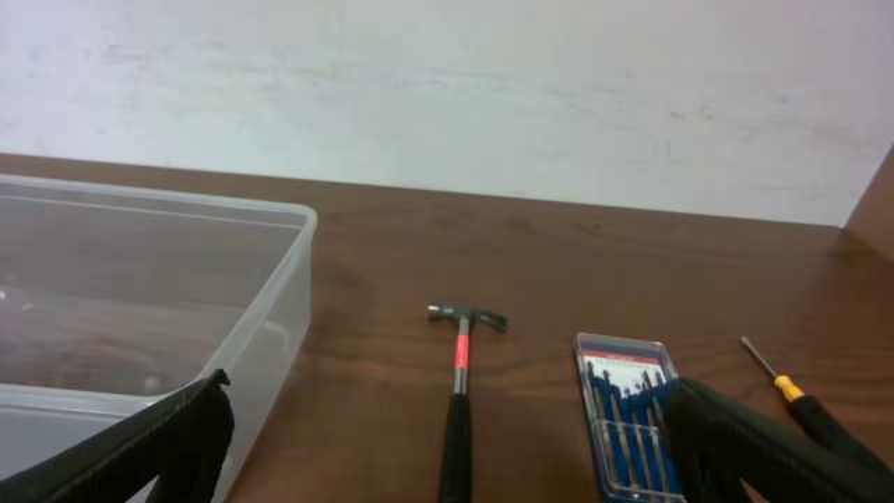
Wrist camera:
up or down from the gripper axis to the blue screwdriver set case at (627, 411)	Down.
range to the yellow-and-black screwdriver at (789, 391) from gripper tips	35.5 centimetres.
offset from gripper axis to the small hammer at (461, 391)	1.2 centimetres right; 15.3 centimetres down.
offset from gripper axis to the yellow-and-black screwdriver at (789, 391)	25.5 centimetres right; 16.2 centimetres down.
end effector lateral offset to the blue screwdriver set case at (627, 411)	12.7 centimetres right.
